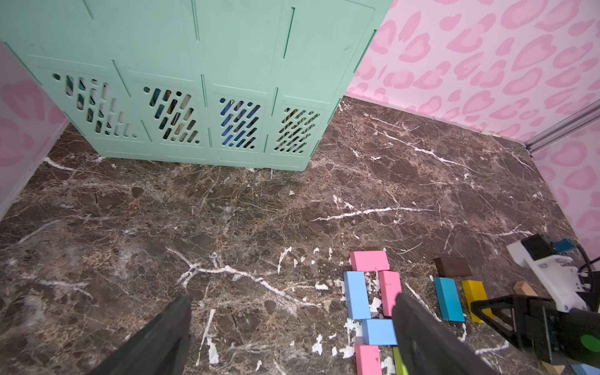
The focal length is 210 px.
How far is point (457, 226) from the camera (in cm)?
43.5
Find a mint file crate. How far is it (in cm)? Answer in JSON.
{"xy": [217, 82], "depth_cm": 23.2}
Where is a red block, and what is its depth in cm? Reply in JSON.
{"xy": [365, 261], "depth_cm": 33.7}
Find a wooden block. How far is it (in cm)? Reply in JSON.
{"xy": [451, 307], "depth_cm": 33.8}
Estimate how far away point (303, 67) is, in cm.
22.3
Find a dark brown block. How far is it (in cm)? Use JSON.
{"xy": [453, 267], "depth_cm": 38.1}
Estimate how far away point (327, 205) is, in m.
0.381
